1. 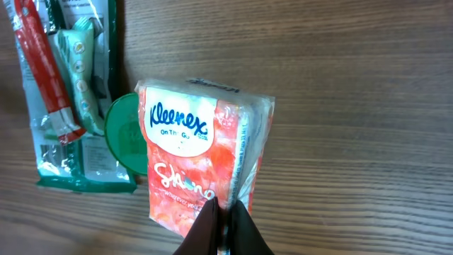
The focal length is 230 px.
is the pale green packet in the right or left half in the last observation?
left
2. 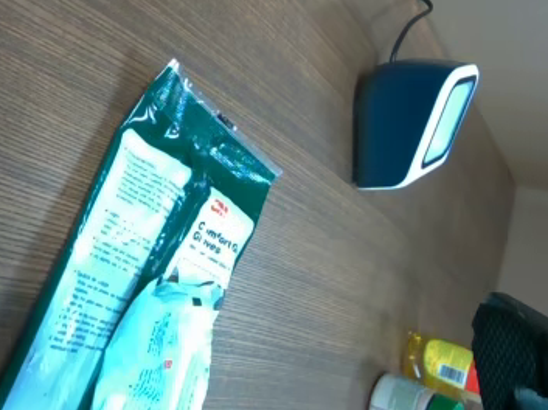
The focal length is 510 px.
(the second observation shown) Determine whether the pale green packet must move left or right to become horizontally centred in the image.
right
